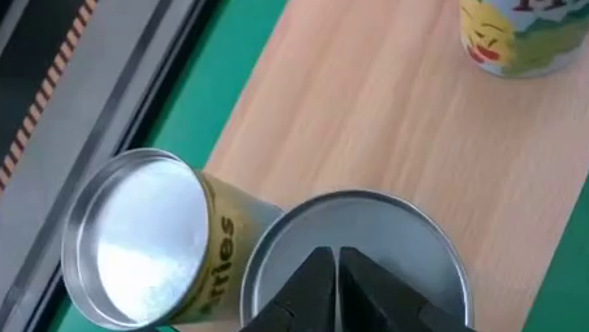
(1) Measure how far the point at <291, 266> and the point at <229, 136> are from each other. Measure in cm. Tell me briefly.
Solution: Straight-line distance, the point at <291, 266> to the point at <229, 136>: 15.4 centimetres.
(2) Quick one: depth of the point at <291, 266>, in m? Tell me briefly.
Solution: From where the picture was taken, the point at <291, 266> is about 0.127 metres away.
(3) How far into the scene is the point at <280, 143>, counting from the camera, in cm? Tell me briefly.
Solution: The camera is separated from the point at <280, 143> by 25.3 centimetres.
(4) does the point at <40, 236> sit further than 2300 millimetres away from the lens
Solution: No
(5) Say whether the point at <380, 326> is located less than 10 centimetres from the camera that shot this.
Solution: Yes
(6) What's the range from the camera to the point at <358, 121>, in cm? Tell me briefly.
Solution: The estimated depth of the point at <358, 121> from the camera is 24.0 centimetres.
